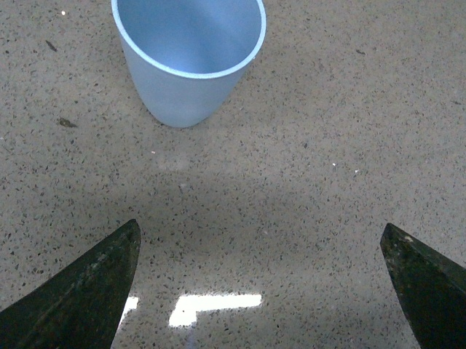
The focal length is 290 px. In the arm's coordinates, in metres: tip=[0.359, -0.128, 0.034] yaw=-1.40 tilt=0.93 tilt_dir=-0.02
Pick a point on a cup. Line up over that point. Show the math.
Cup: at (190, 61)
Where the gripper would land: (201, 264)
Offset right in the picture ~ -0.024 m
Offset up in the picture ~ 0.154 m
Picture right, in the arm's axes = (cos(yaw), sin(yaw)) = (cos(-1.40), sin(-1.40)) = (0.170, -0.985)
Picture up, in the arm's axes = (-sin(yaw), cos(yaw)) = (0.985, 0.170)
Move = offset right * picture right + offset up * picture up = -0.024 * (0.170, -0.985) + 0.154 * (0.985, 0.170) = (0.148, 0.050) m
Goal = tip + move = (0.359, -0.128) + (0.148, 0.050) = (0.507, -0.078) m
Length of the move = sqrt(0.148**2 + 0.050**2) = 0.156 m
Lined up already (within 0.02 m)? 0.156 >= 0.02, so no
